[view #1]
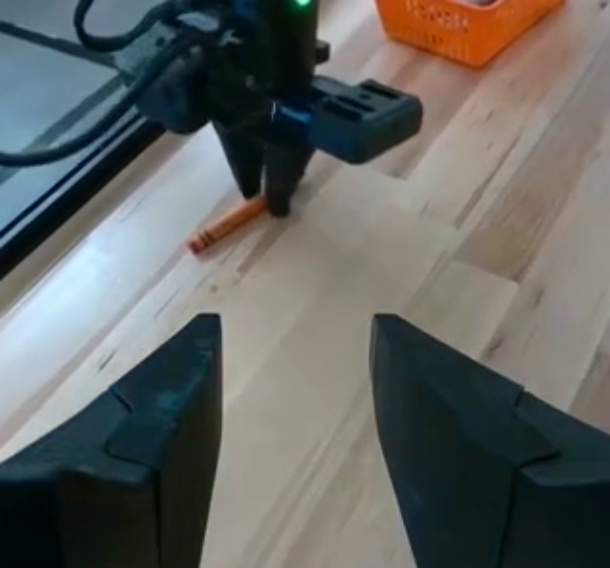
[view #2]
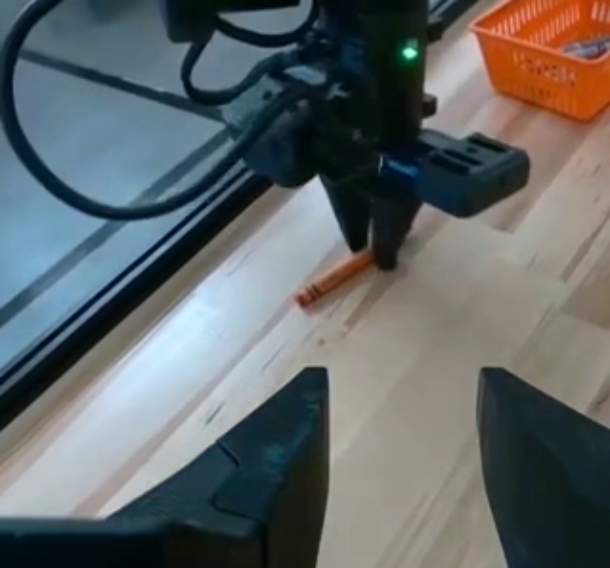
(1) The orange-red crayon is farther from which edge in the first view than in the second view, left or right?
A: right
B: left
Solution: A
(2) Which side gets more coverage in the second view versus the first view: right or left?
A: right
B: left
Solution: B
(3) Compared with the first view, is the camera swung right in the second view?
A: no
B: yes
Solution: A
